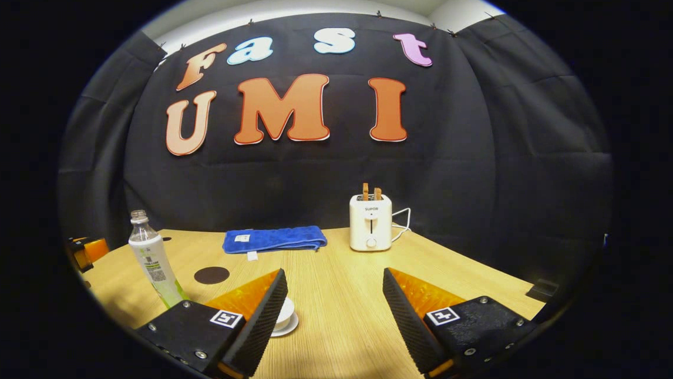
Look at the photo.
Query: Give the depth of the point at (188, 202) relative to the camera.
Result: approx. 593mm
Query: Give the depth of the point at (271, 151) relative to the camera.
Result: approx. 651mm
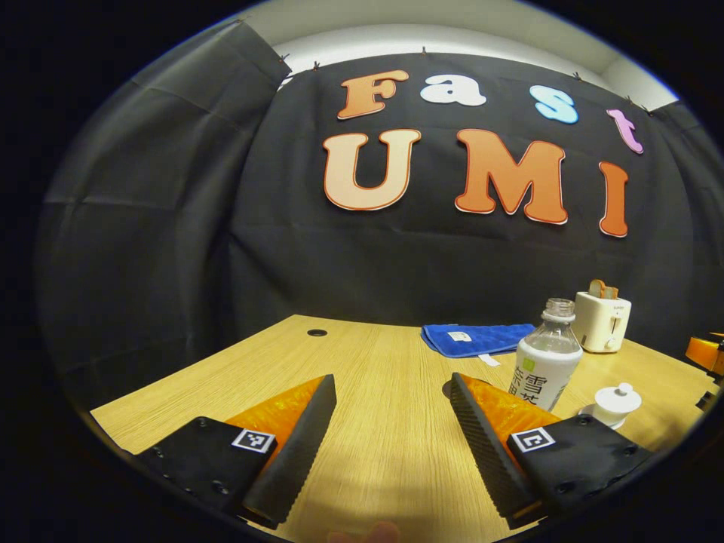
Query: Give the depth of the point at (222, 194) relative to the camera.
Result: approx. 715mm
Query: Give the depth of the point at (397, 228) relative to the camera.
Result: approx. 661mm
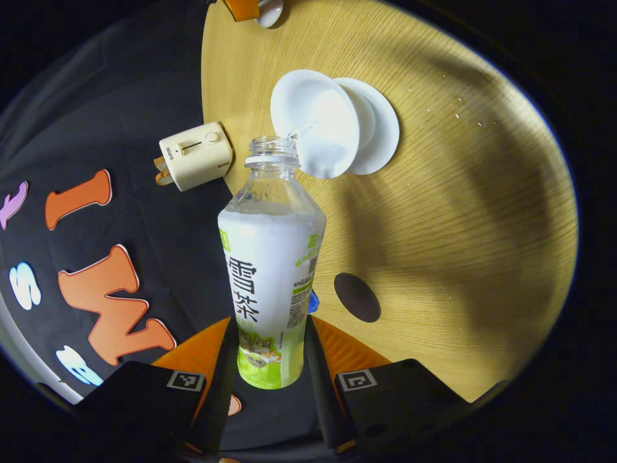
Query: Give the depth of the point at (254, 373) relative to the camera.
Result: approx. 118mm
Query: Give the depth of the point at (156, 269) relative to the camera.
Result: approx. 408mm
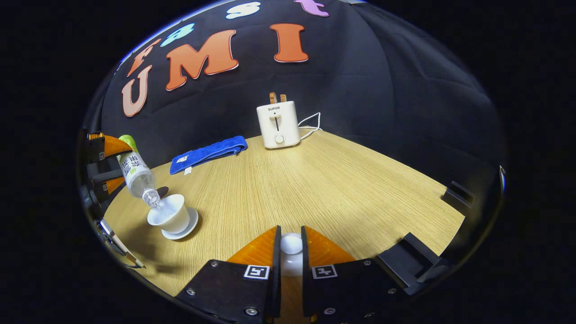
Query: Give the depth of the point at (299, 184) relative to the camera.
Result: approx. 259mm
Query: Give the depth of the point at (181, 203) relative to the camera.
Result: approx. 164mm
